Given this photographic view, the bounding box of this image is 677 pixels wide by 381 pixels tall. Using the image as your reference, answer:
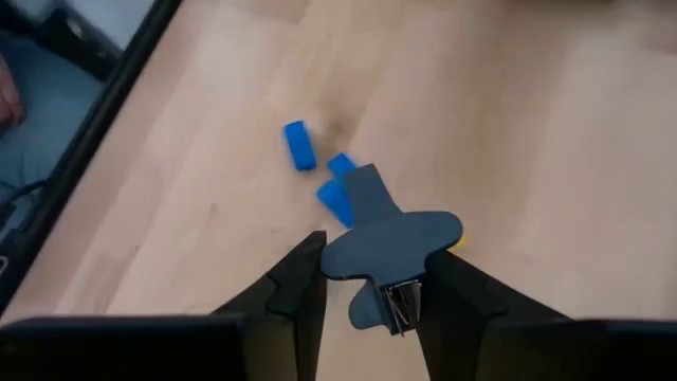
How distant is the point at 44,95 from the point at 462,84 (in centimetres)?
41.8

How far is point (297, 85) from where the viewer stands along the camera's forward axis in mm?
311

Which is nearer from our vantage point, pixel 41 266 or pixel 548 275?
pixel 548 275

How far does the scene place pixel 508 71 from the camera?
0.924ft

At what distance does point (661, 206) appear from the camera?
0.236 metres

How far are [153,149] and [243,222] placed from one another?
4.69 inches

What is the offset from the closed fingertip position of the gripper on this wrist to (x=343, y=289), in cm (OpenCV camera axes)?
(-0.7, 5.5, 14.8)

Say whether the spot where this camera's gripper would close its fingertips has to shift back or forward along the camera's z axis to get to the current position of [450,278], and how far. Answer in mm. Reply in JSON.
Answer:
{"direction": "back", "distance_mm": 36}

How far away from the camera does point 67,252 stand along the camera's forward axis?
0.995 ft

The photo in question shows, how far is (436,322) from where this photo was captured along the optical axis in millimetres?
79

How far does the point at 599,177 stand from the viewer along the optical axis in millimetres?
248

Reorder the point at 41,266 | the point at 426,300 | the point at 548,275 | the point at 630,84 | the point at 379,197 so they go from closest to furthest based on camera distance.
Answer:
the point at 426,300 < the point at 379,197 < the point at 548,275 < the point at 630,84 < the point at 41,266

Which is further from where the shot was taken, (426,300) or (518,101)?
(518,101)

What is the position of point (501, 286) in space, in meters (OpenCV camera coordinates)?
(0.033, 0.019, 0.070)

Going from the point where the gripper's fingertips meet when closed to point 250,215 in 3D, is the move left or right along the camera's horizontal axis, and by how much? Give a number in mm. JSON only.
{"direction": "left", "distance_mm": 84}

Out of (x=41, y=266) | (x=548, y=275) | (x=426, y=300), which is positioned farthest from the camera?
(x=41, y=266)

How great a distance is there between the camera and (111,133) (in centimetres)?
33.2

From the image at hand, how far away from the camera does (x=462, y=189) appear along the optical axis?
26.2cm

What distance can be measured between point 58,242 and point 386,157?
303 mm

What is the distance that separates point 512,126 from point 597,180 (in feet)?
0.231

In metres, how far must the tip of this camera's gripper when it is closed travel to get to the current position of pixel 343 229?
0.160

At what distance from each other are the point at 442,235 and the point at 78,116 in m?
0.389

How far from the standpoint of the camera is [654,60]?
0.866 ft

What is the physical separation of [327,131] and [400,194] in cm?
8.2

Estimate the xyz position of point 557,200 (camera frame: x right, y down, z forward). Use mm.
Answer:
(161, 7, 249)

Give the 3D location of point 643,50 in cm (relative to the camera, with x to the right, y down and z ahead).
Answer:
(24.1, -11.1, 26.8)

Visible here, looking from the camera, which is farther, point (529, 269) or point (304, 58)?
point (304, 58)
